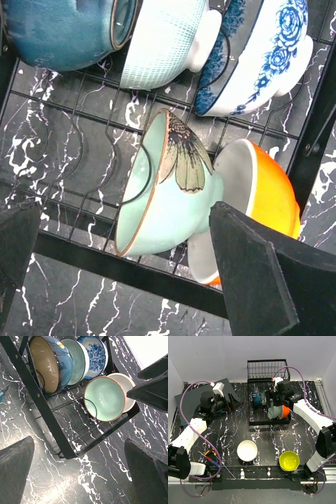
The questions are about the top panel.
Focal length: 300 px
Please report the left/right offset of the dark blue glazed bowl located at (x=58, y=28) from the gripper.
left 4.5 cm

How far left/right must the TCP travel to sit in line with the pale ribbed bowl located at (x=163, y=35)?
right 2.6 cm

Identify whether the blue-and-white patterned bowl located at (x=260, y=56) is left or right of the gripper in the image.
right

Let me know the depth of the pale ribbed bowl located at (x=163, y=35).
20.1 cm

